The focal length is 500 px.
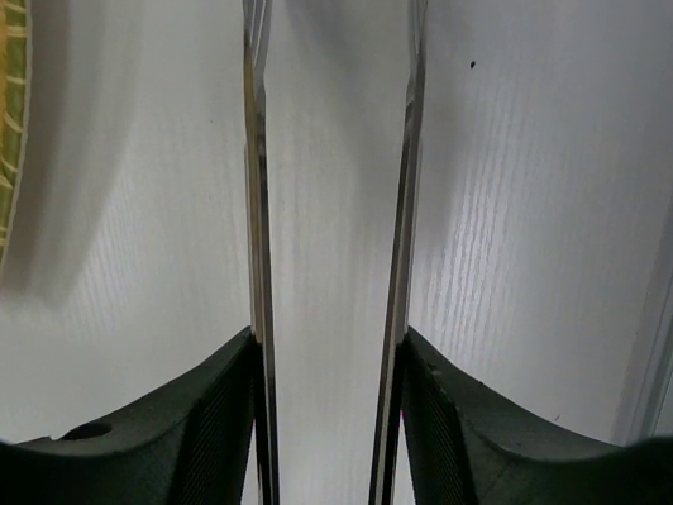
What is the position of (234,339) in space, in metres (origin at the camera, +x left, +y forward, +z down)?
(0.027, 0.130, 0.023)

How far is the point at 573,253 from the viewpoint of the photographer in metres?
0.203

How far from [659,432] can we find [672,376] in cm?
3.0

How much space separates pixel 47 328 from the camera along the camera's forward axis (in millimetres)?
253

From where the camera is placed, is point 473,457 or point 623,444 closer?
point 473,457

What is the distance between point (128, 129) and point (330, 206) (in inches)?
3.63

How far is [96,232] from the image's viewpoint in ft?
0.756

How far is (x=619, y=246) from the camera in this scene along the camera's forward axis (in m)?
0.199

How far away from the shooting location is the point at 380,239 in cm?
21.2

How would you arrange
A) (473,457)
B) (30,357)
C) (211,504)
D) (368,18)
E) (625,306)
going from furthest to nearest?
1. (30,357)
2. (625,306)
3. (368,18)
4. (211,504)
5. (473,457)

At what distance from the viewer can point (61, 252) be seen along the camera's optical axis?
23.7cm

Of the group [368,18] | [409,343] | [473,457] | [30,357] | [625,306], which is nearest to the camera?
[473,457]

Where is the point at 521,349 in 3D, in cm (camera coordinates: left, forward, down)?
(-8.3, 22.0, 4.4)

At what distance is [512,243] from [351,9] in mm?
111

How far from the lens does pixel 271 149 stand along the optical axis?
0.207 meters

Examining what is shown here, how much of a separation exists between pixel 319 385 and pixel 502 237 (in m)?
0.111

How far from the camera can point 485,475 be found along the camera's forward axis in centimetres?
6.2

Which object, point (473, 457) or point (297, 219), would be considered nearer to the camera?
point (473, 457)

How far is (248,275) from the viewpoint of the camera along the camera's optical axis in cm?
22.7

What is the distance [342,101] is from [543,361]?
0.143 metres

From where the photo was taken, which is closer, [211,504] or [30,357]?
[211,504]

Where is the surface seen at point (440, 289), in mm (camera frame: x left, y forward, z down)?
(-45, 216, 16)

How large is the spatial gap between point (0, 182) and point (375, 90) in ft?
0.486
